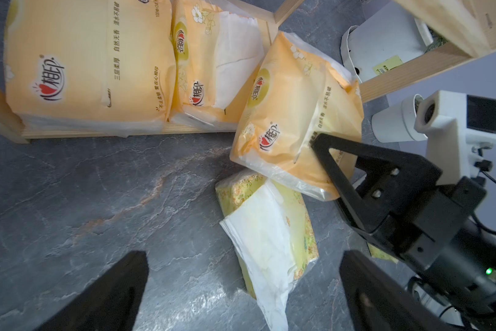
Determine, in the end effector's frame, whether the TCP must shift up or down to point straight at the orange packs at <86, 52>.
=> Move the gripper up.
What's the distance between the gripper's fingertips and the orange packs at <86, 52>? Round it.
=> Something like 16 centimetres.
